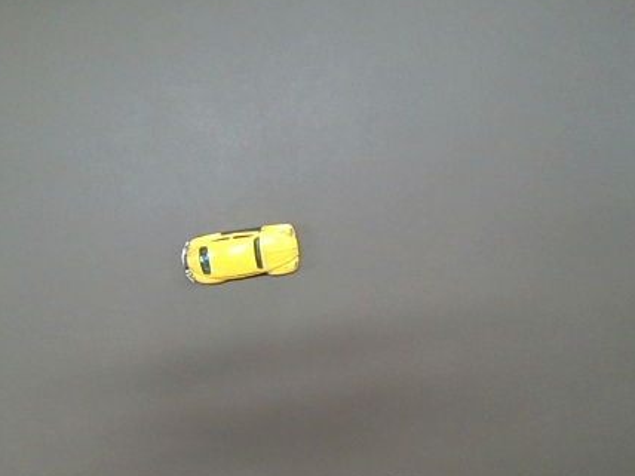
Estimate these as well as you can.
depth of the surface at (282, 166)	558 millimetres
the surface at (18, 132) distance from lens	532 millimetres
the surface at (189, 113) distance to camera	547 millimetres
